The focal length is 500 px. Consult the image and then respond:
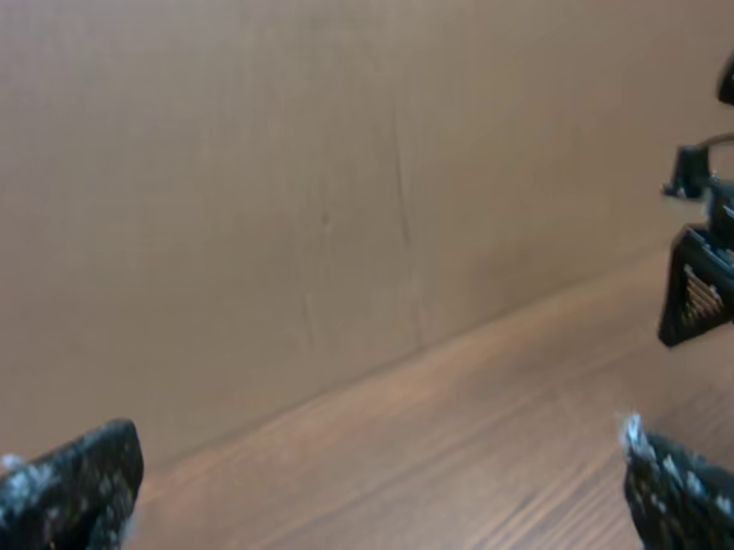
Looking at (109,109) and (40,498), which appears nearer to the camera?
(40,498)

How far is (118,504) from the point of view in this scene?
0.089 m

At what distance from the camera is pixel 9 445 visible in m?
0.513

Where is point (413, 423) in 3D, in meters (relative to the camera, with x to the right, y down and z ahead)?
(0.056, 0.175, 0.582)

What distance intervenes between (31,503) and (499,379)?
601 mm

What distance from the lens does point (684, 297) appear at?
0.340m

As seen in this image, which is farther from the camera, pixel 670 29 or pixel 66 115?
pixel 670 29

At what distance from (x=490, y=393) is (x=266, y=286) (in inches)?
11.69

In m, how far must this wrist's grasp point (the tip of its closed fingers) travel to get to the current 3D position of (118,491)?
0.048

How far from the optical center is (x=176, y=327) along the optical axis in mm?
538

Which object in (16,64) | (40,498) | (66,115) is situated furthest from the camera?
(66,115)

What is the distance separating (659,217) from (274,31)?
2.255 ft

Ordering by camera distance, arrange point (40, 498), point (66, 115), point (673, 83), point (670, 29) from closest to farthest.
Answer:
point (40, 498), point (66, 115), point (670, 29), point (673, 83)

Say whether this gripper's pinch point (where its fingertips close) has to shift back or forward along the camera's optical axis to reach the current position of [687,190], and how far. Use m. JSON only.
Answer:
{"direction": "forward", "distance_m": 0.274}

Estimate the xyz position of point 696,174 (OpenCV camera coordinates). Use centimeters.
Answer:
(25.2, -7.7, 36.5)

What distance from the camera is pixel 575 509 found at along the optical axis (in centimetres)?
45.5

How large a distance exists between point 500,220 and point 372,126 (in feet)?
0.769

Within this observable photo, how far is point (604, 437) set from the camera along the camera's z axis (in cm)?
51.9

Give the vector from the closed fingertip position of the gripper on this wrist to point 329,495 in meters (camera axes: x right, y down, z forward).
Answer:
(-0.042, 0.195, 0.421)

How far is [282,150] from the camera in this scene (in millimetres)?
512

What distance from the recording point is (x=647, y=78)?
67.9cm

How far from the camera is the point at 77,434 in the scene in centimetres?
53.8

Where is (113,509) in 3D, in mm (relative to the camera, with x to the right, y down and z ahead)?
(-44, 41, 88)

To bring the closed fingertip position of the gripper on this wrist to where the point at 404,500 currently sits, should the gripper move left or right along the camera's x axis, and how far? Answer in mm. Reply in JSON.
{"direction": "right", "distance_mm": 34}

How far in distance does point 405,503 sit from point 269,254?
0.295m

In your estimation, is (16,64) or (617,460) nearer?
(16,64)

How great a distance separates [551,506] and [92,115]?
54.4cm
